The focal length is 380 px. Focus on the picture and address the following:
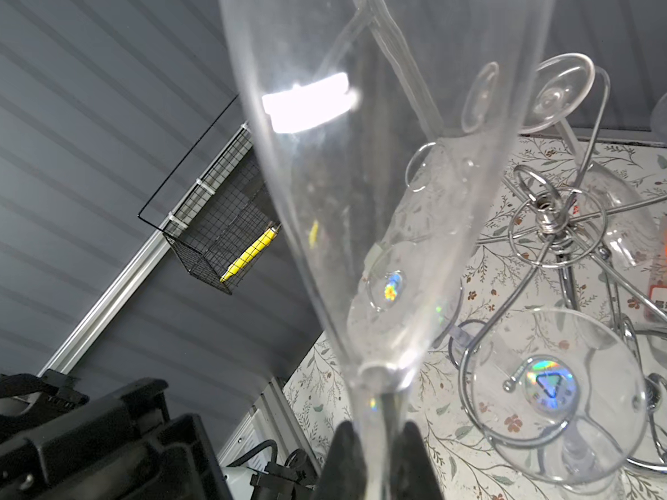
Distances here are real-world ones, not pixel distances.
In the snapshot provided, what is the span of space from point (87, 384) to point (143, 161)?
39.2 centimetres

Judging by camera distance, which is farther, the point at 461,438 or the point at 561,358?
the point at 461,438

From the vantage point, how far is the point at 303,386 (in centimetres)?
82.5

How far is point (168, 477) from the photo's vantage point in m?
0.148

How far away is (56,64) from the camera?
1.959 feet

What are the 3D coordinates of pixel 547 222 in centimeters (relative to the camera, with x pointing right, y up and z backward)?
(13.1, 1.6, -21.6)

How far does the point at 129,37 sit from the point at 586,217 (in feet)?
2.260

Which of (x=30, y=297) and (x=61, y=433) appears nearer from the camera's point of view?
(x=61, y=433)

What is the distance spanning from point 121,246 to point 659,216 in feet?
2.767

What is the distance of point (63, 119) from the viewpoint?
2.033 ft

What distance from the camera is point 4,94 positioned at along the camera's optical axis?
0.587 metres

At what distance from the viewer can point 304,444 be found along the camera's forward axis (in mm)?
734

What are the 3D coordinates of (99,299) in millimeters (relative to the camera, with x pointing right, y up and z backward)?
(-395, -78, -713)

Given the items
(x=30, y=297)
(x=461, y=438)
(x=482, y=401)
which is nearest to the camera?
(x=482, y=401)

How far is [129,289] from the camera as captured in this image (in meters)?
0.713

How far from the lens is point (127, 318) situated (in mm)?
745

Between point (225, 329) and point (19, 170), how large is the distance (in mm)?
418

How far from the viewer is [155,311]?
2.505ft

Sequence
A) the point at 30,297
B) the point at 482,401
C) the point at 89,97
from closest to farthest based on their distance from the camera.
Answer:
the point at 482,401
the point at 89,97
the point at 30,297

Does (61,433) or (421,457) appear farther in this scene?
(61,433)

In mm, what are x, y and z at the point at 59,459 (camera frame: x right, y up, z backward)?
(-92, -67, -146)

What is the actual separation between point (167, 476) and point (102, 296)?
0.656 m

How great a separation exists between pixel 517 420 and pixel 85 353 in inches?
30.40
